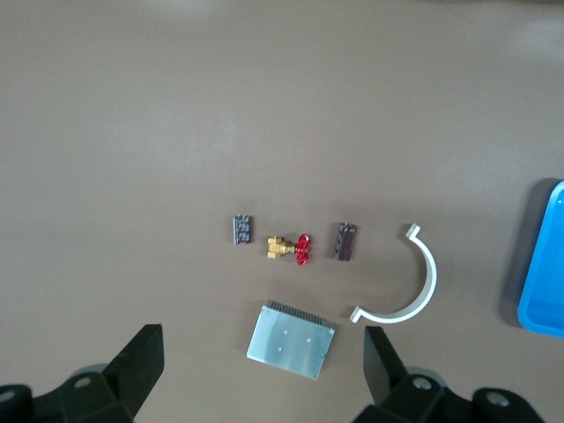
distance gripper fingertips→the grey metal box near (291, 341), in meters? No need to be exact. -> 0.45 meters.
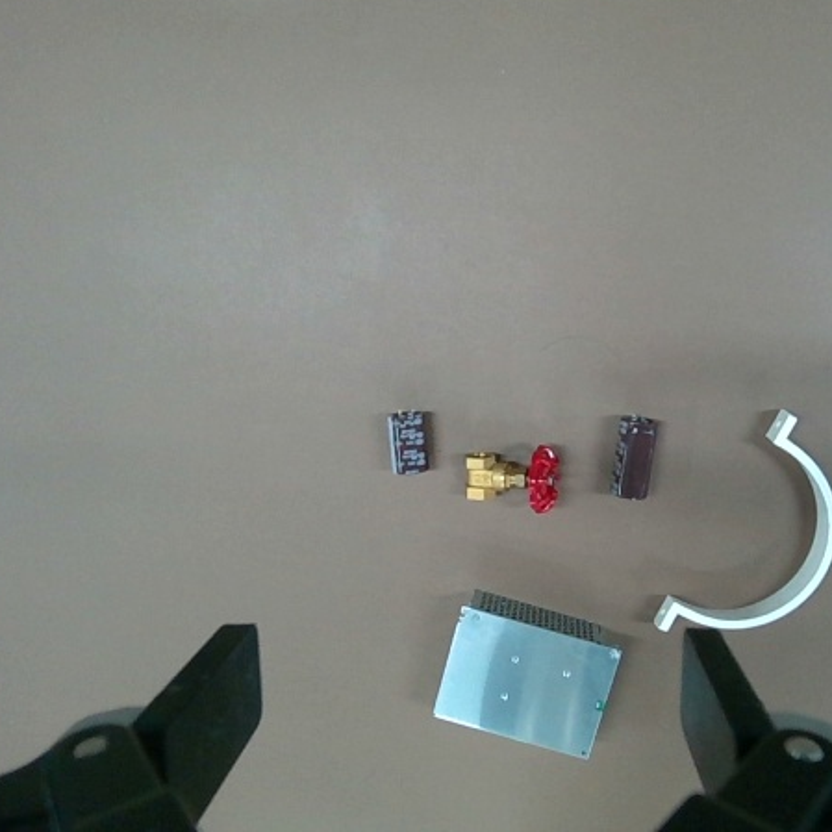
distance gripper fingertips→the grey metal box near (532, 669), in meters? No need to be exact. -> 0.43 meters.
